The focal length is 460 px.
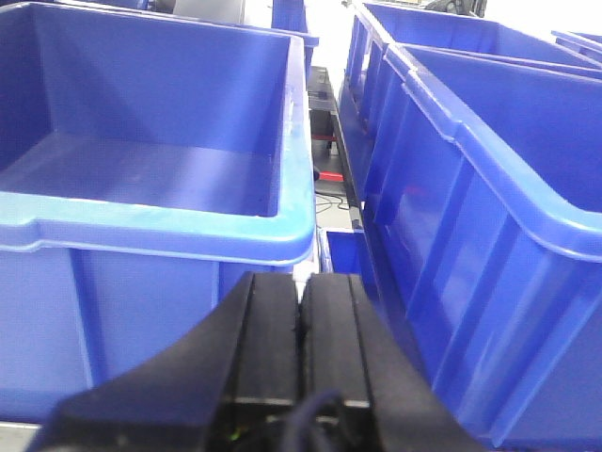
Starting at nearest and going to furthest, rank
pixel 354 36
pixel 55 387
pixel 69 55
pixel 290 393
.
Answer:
pixel 290 393, pixel 55 387, pixel 69 55, pixel 354 36

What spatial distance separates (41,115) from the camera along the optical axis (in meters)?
0.60

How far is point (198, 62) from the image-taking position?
59.5 cm

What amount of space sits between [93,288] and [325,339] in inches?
7.00

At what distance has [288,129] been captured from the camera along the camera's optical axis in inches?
12.30

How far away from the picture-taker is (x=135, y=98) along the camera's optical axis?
2.023 ft

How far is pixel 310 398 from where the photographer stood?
7.6 centimetres

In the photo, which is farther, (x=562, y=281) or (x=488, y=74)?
(x=488, y=74)

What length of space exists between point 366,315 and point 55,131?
64.4 centimetres

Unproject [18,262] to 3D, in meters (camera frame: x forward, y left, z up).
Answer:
(0.222, 0.129, -0.027)

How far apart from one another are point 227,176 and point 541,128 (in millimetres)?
384

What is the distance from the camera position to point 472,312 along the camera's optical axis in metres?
0.28

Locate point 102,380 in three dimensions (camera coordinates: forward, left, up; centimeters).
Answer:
(27.3, 10.9, -10.2)

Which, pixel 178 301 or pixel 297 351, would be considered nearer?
pixel 297 351

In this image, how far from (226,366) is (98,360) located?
0.22 meters

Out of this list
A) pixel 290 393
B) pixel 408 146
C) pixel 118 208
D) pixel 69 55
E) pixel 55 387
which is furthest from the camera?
pixel 69 55

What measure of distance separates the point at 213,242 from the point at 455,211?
0.603 feet

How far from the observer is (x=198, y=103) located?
62.1 centimetres

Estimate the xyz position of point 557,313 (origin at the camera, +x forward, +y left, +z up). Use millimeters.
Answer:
(238, -135, -54)

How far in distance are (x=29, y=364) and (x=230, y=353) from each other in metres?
0.24

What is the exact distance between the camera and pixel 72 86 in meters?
0.60

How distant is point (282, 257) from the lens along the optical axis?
0.21 meters
